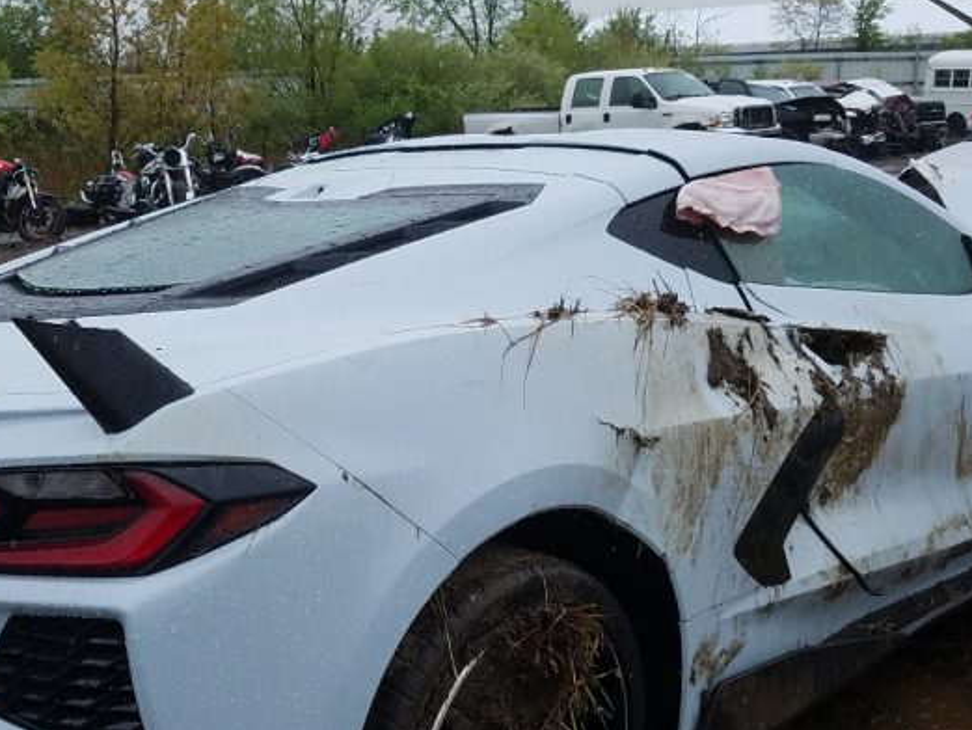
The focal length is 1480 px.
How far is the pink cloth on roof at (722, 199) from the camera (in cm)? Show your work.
Edges: (674, 202), (782, 203)
True span ≈ 23.0 cm
Span in pixels = √((782 - 674)² + (203 - 202)²) = 108 px
Distance = focal length · true span / span in pixels = 1480 · 23.0 / 108 = 315.2 cm
